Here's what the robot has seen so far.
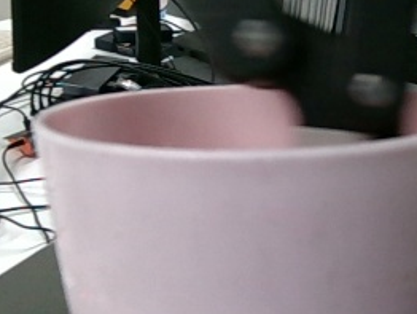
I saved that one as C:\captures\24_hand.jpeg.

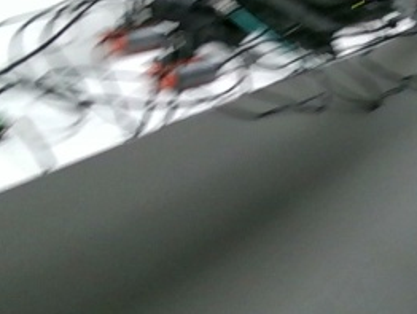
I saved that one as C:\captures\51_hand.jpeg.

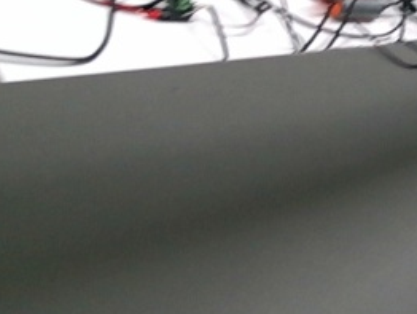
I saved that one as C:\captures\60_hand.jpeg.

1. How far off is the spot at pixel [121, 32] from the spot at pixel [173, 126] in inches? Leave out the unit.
5.6
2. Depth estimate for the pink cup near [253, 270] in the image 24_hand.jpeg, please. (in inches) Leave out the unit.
3.1
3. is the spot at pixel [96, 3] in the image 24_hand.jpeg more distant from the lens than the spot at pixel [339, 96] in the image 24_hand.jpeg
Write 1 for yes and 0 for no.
1
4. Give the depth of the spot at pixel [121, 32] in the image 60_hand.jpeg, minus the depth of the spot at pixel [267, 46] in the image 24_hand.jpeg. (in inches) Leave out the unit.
22.9
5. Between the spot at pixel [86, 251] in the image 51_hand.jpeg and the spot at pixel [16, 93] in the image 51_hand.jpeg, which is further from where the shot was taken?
spot at pixel [16, 93] in the image 51_hand.jpeg
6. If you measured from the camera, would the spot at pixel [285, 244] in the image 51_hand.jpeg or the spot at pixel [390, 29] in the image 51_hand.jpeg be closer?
spot at pixel [285, 244] in the image 51_hand.jpeg
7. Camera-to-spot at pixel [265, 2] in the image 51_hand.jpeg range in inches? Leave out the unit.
40.4
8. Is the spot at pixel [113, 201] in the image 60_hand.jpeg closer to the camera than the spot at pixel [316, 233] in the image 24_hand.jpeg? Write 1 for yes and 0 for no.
0
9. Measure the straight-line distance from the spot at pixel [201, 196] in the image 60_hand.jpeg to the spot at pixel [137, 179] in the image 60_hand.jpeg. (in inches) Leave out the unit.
2.2
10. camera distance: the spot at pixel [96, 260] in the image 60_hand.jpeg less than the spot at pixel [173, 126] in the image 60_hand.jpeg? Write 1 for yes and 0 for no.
1
